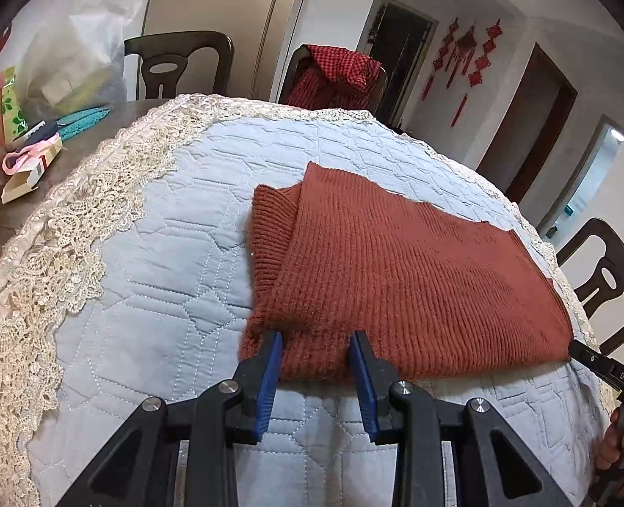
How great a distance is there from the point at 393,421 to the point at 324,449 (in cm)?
5.4

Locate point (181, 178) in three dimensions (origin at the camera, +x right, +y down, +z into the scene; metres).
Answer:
(-0.120, -0.070, 0.213)

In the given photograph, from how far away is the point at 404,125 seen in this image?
3161mm

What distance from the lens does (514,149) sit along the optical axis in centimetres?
218.4

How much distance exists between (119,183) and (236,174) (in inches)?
4.76

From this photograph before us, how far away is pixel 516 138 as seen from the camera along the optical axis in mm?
2107

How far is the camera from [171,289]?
0.441 ft

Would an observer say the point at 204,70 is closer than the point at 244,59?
Yes

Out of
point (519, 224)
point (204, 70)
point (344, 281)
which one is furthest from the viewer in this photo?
point (204, 70)

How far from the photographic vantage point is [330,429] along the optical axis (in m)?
0.103

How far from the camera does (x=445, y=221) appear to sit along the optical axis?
0.261m

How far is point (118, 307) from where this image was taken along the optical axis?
4.54 inches

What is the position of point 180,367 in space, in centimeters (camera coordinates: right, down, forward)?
(-6.4, 5.5, 10.6)

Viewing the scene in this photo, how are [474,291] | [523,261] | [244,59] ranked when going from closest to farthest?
1. [474,291]
2. [523,261]
3. [244,59]

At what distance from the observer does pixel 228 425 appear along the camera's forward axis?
61 millimetres

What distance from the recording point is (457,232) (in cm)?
25.2

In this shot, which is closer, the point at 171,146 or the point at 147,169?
the point at 147,169

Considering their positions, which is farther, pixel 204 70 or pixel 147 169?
pixel 204 70

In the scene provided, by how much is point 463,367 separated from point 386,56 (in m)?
3.891

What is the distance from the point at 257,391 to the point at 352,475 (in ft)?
0.230

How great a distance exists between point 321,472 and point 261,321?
0.260 feet

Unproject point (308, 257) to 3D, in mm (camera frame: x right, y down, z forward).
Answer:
(-2, 2, 149)

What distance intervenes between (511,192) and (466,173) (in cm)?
284.2
